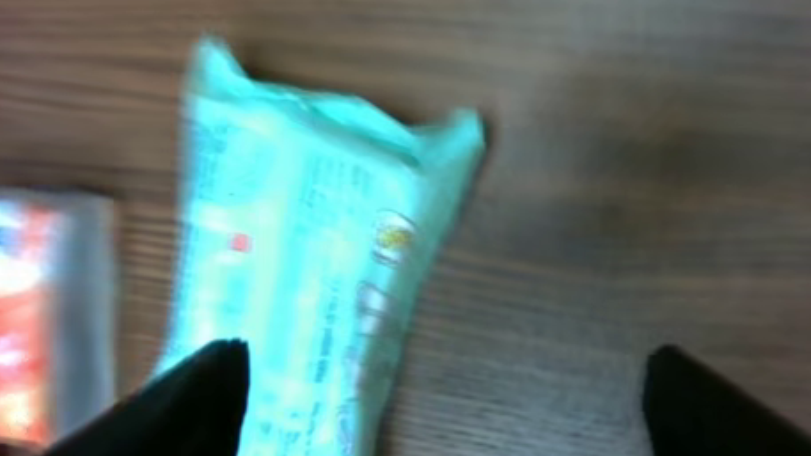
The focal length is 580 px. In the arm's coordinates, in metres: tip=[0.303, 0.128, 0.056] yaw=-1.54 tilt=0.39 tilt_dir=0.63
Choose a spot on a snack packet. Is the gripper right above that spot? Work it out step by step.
Snack packet: pixel (15, 243)
Where the gripper would land: (501, 265)
Offset right in the picture ≈ -0.134 m
Offset up in the picture ≈ 0.003 m
Picture right, in the arm's axes = (cos(yaw), sin(yaw)) = (cos(-1.54), sin(-1.54)) = (0.031, -1.000)
Picture up, in the arm's axes = (-sin(yaw), cos(yaw)) = (1.000, 0.031)
Move = offset right × picture right + offset up × picture up = -0.134 × (0.031, -1.000) + 0.003 × (1.000, 0.031) = (-0.001, 0.134) m
New position = tip + move = (0.303, 0.128) + (-0.001, 0.134) = (0.302, 0.262) m
Length of the move = √((-0.001)² + 0.134²) = 0.134 m
Lined up (within 0.02 m)? 0.134 ≥ 0.02, so no
